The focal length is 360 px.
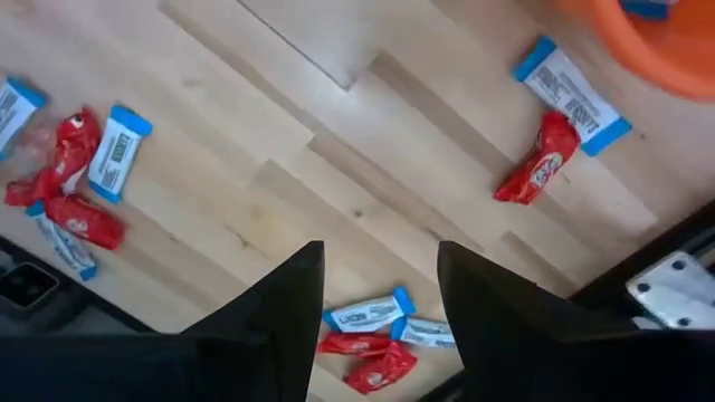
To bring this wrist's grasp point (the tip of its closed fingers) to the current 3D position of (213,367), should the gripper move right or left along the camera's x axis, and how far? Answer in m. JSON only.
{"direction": "left", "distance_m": 0.024}

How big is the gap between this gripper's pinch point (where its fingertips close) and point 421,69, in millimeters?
208

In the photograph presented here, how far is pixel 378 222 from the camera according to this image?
334mm

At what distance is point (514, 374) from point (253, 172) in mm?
293

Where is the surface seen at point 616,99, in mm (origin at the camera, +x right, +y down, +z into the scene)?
(193, -74, 267)

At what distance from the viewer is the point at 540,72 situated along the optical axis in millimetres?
258

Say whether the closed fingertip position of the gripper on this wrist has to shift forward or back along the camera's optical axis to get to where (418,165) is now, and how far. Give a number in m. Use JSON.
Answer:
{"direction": "forward", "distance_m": 0.198}

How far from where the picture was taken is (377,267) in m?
0.35

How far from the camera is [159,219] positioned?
1.188 feet

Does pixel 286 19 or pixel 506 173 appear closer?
pixel 286 19

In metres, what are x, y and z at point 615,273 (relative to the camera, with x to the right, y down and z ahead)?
(0.232, 0.065, 0.322)

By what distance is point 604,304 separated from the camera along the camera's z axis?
1.044 ft

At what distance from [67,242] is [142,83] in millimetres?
196

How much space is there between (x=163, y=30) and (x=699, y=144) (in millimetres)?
424

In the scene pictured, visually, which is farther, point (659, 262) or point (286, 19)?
point (659, 262)

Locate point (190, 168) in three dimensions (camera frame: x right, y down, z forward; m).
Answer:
(-0.152, -0.030, 0.334)

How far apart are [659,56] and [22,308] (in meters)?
0.53

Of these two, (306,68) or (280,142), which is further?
(280,142)

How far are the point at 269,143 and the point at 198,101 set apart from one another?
0.07 m

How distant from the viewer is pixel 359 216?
334 mm

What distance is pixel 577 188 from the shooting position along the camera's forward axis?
0.979 feet

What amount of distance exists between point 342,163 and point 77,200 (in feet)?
0.86

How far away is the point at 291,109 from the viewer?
11.83 inches

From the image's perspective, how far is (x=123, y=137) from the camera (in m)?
0.32

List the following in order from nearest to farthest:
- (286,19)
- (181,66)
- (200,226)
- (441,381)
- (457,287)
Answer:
(457,287)
(286,19)
(181,66)
(200,226)
(441,381)

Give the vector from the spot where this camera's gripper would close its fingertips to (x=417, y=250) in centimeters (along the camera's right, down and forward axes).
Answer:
(4.7, 2.9, 23.3)

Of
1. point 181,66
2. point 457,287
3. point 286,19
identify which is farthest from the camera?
point 181,66
